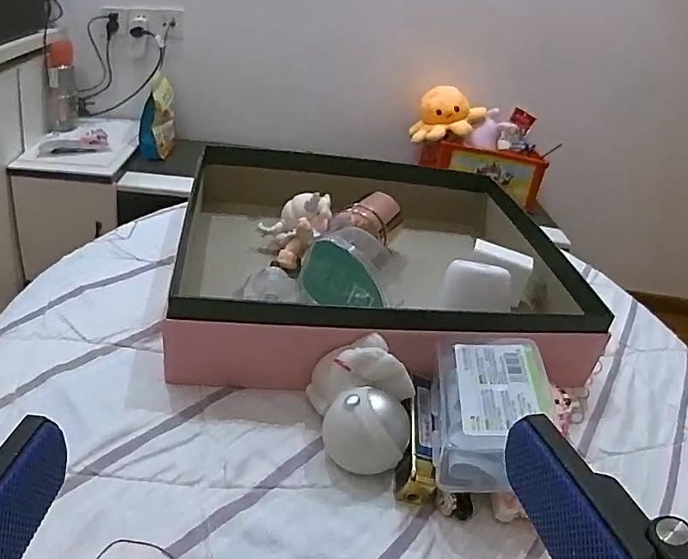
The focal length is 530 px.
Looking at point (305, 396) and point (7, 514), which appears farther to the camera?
point (305, 396)

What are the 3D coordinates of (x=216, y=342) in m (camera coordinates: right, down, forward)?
(-0.068, 0.034, 0.278)

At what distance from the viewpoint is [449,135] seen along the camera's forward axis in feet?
4.505

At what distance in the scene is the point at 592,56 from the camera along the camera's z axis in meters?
1.444

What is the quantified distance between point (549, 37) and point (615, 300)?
4.168 ft

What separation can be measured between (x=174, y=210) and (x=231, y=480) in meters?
0.291

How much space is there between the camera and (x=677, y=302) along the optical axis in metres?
1.970

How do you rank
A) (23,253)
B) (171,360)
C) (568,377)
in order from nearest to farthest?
(171,360)
(568,377)
(23,253)

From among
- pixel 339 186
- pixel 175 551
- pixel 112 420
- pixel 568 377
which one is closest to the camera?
pixel 175 551

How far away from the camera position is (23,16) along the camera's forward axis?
1093 mm

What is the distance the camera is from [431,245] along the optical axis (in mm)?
479

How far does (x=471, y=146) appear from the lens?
53.39 inches

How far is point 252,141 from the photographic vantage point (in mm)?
1532

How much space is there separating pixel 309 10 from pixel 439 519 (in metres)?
1.405

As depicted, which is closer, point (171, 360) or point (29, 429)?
point (29, 429)

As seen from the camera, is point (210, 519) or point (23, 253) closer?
point (210, 519)

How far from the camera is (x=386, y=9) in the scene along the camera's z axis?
53.26 inches

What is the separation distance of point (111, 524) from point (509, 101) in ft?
5.225

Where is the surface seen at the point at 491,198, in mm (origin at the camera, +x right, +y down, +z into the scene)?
(146, -78, 504)

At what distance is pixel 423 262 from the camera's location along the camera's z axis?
0.453 m

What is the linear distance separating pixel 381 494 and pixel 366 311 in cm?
9.6

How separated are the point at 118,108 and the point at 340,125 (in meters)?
0.672

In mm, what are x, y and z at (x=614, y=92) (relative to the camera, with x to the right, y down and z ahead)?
(906, -598, 1506)
